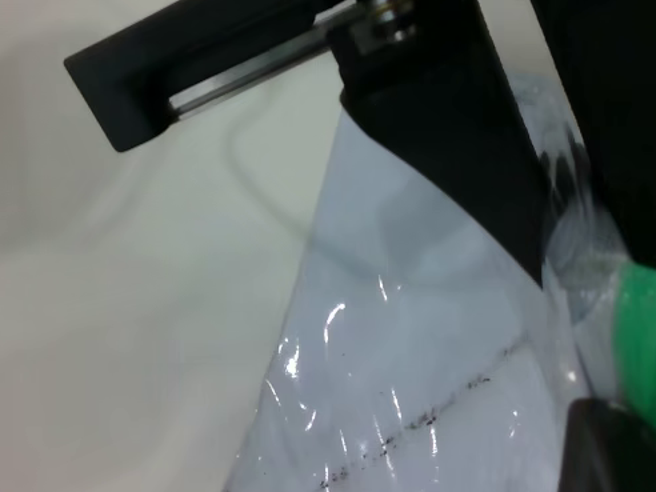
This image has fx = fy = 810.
how far behind the spot at pixel (x=182, y=348), depth-wise, is the spot at pixel (x=59, y=88)? 7 cm.
What's the camera depth reading for the spot at pixel (x=314, y=260)? 32 cm.
Quick one: the spot at pixel (x=334, y=96) nearer the lens than the spot at pixel (x=415, y=280)? True or false? False.
what is distance of the spot at pixel (x=322, y=396) to the camera 30 cm.
How far are the spot at pixel (x=415, y=280) and the spot at pixel (x=59, y=88) from each other? 23 cm.
